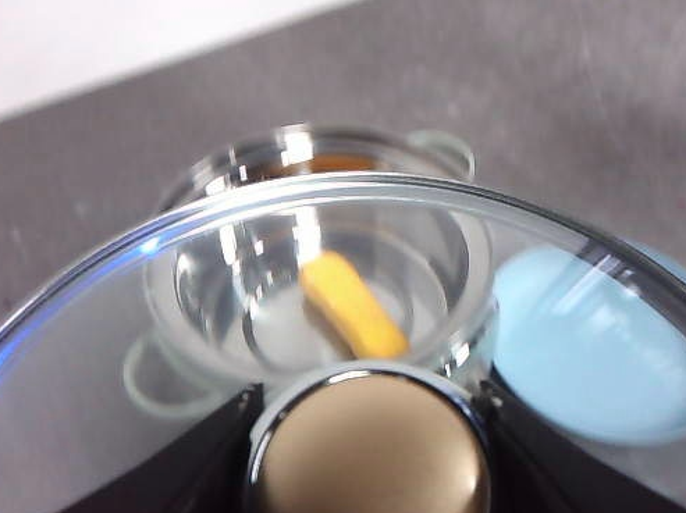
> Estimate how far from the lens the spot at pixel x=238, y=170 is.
48.3 cm
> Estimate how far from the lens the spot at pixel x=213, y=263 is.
19.2 cm
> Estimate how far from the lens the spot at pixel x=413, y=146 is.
49.2 cm
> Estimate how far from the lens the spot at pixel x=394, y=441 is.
10.0 cm
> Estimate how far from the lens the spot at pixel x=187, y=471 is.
9.3 cm
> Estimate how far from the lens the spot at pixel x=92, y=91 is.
77.6 cm
